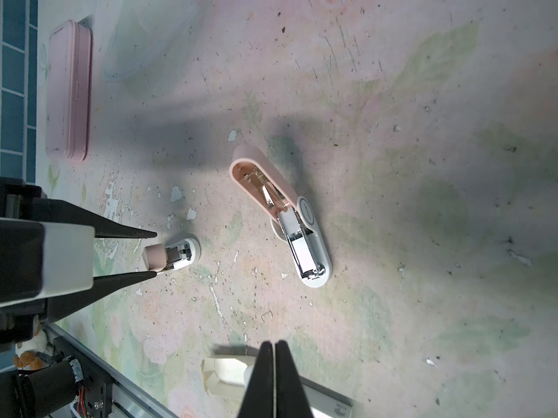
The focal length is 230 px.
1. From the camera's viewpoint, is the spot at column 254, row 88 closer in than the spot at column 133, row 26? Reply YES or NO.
YES.
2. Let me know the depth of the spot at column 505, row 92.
Approximately 14.2 cm.
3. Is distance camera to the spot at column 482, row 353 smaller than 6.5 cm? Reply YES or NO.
NO.
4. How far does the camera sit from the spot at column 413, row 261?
Approximately 16.0 cm.
